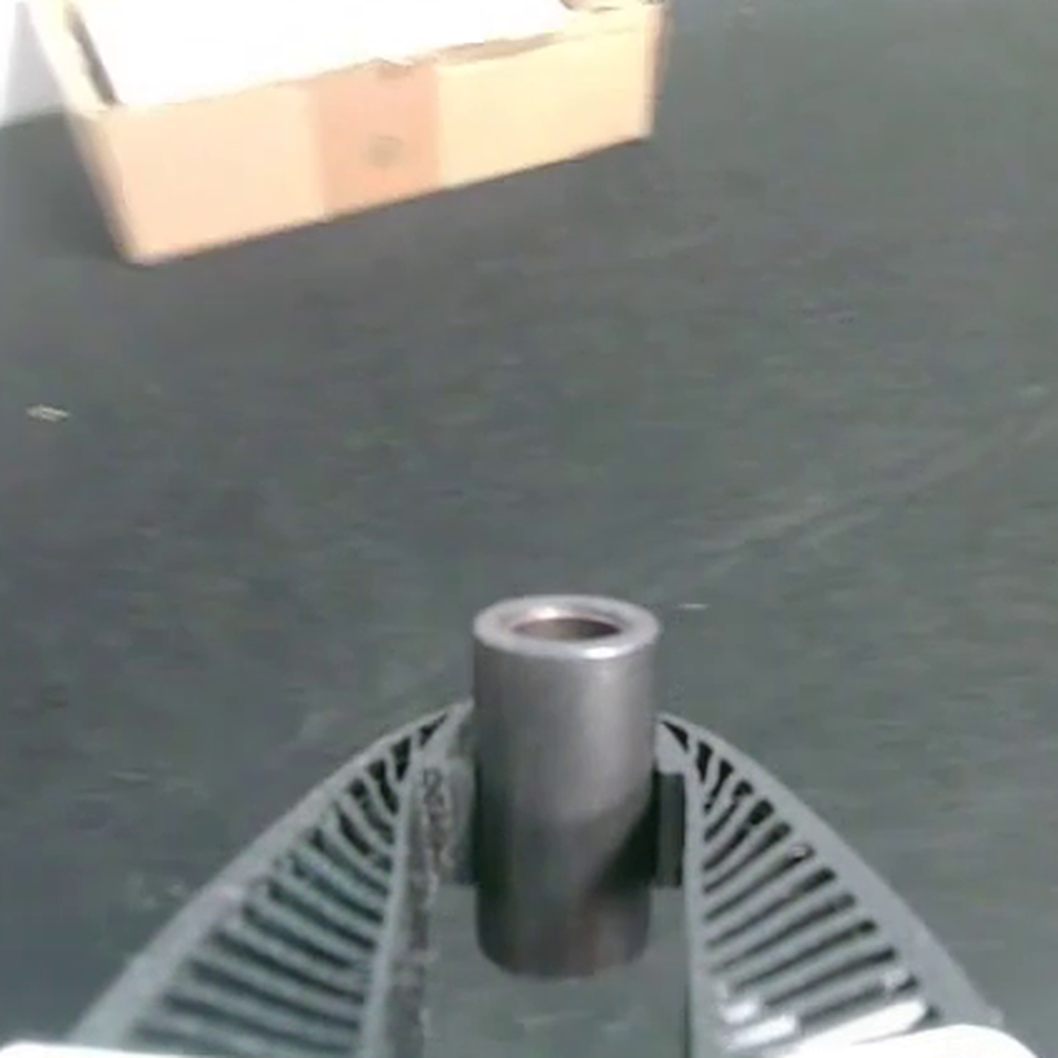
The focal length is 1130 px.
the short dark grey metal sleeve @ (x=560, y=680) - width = 0.8 in.
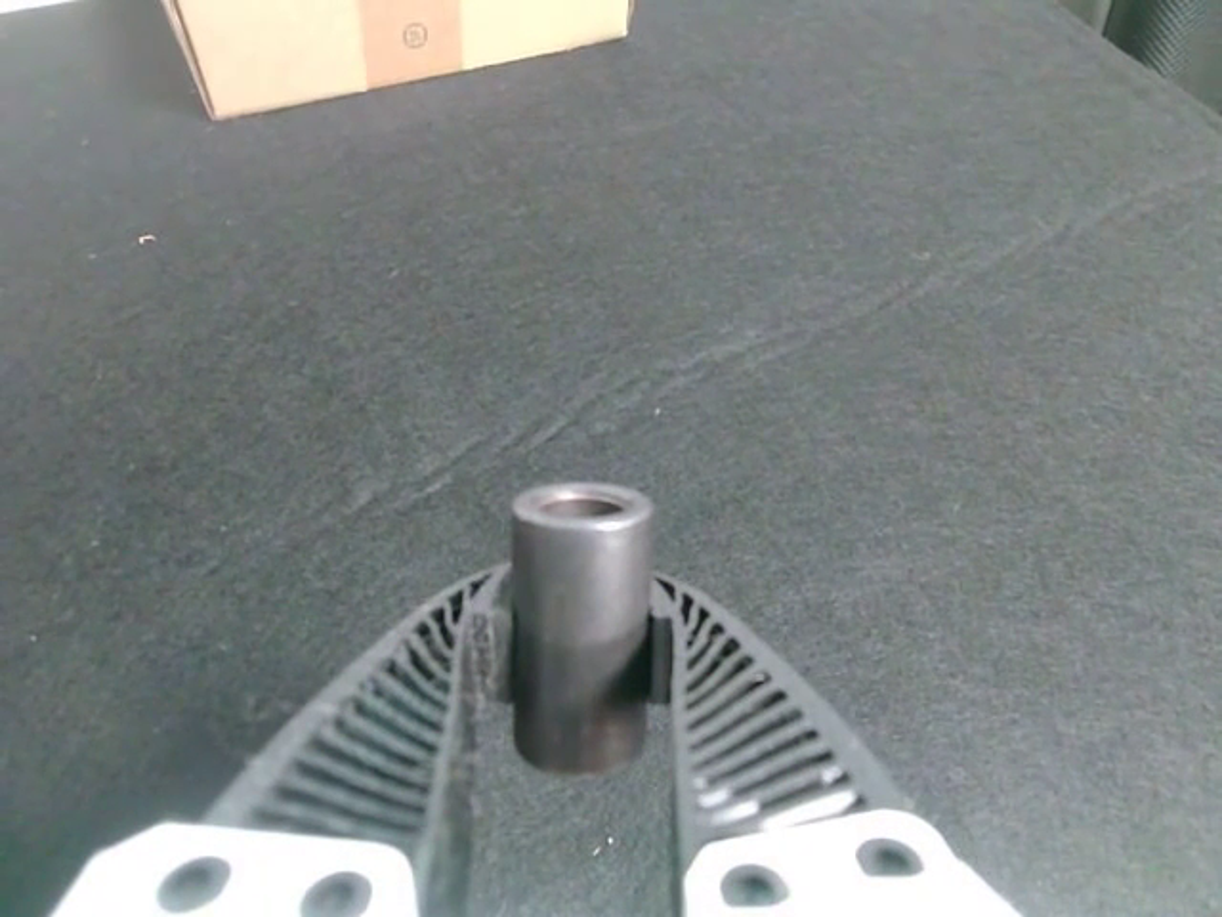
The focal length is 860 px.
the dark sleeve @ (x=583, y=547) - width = 0.8 in.
